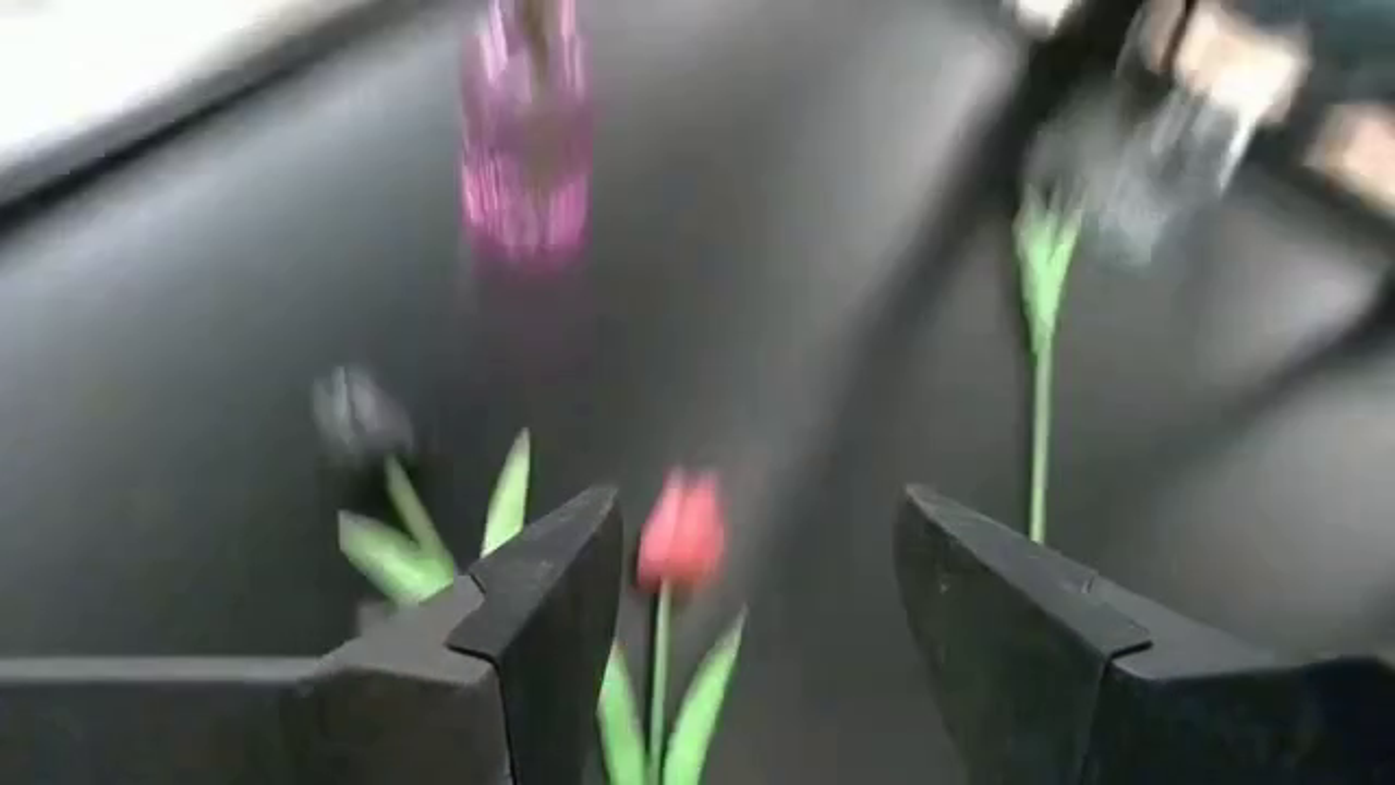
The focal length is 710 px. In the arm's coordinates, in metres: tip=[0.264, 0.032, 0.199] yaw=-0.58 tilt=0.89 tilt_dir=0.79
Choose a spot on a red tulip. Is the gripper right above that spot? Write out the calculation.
Red tulip: pixel (685, 526)
Where the gripper would land: (608, 693)
Offset right in the picture ≈ 0.025 m
Offset up in the picture ≈ 0.063 m
Picture right, in the arm's axes = (cos(yaw), sin(yaw)) = (cos(-0.58), sin(-0.58)) = (0.836, -0.548)
Picture up, in the arm's axes = (-sin(yaw), cos(yaw)) = (0.548, 0.836)
Move = offset right * picture right + offset up * picture up = 0.025 * (0.836, -0.548) + 0.063 * (0.548, 0.836) = (0.055, 0.039) m
New position = tip + move = (0.264, 0.032) + (0.055, 0.039) = (0.319, 0.071) m
Length of the move = sqrt(0.055^2 + 0.039^2) = 0.067 m
Lined up (within 0.02 m)? 0.067 >= 0.02, so no
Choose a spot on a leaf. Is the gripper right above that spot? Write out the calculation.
Leaf: pixel (700, 709)
Where the gripper would land: (608, 693)
Offset right in the picture ≈ 0.039 m
Offset up in the picture ≈ -0.005 m
Picture right, in the arm's axes = (cos(yaw), sin(yaw)) = (cos(-0.58), sin(-0.58)) = (0.836, -0.548)
Picture up, in the arm's axes = (-sin(yaw), cos(yaw)) = (0.548, 0.836)
Move = offset right * picture right + offset up * picture up = 0.039 * (0.836, -0.548) + (-0.005) * (0.548, 0.836) = (0.030, -0.026) m
New position = tip + move = (0.264, 0.032) + (0.030, -0.026) = (0.294, 0.006) m
Length of the move = sqrt(0.030^2 + (-0.026)^2) = 0.040 m
Lined up (within 0.02 m)? 0.040 >= 0.02, so no
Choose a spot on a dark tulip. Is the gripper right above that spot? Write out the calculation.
Dark tulip: pixel (360, 417)
Where the gripper would land: (608, 693)
Offset right in the picture ≈ -0.109 m
Offset up in the picture ≈ 0.096 m
Picture right, in the arm's axes = (cos(yaw), sin(yaw)) = (cos(-0.58), sin(-0.58)) = (0.836, -0.548)
Picture up, in the arm's axes = (-sin(yaw), cos(yaw)) = (0.548, 0.836)
Move = offset right * picture right + offset up * picture up = -0.109 * (0.836, -0.548) + 0.096 * (0.548, 0.836) = (-0.039, 0.140) m
New position = tip + move = (0.264, 0.032) + (-0.039, 0.140) = (0.225, 0.172) m
Length of the move = sqrt((-0.039)^2 + 0.140^2) = 0.145 m
Lined up (within 0.02 m)? 0.145 >= 0.02, so no
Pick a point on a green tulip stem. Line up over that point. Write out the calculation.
Green tulip stem: pixel (665, 592)
Where the gripper would land: (608, 693)
Offset right in the picture ≈ 0.022 m
Offset up in the picture ≈ 0.042 m
Picture right, in the arm's axes = (cos(yaw), sin(yaw)) = (cos(-0.58), sin(-0.58)) = (0.836, -0.548)
Picture up, in the arm's axes = (-sin(yaw), cos(yaw)) = (0.548, 0.836)
Move = offset right * picture right + offset up * picture up = 0.022 * (0.836, -0.548) + 0.042 * (0.548, 0.836) = (0.041, 0.023) m
New position = tip + move = (0.264, 0.032) + (0.041, 0.023) = (0.305, 0.055) m
Length of the move = sqrt(0.041^2 + 0.023^2) = 0.047 m
Lined up before moving (within 0.02 m)? 0.047 >= 0.02, so no
